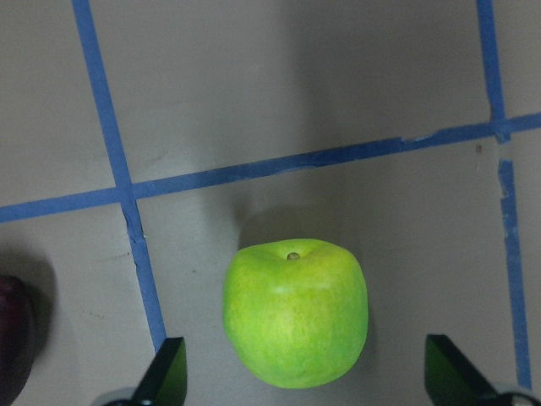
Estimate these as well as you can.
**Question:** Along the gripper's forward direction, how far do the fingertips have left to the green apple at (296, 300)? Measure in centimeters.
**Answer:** 2.6

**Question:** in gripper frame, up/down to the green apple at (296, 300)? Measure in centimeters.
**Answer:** 0.9 up

